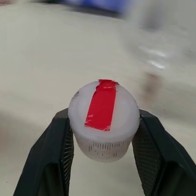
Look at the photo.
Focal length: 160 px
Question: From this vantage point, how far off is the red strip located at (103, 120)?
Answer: 70 millimetres

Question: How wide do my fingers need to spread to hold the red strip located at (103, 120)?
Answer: 11 millimetres

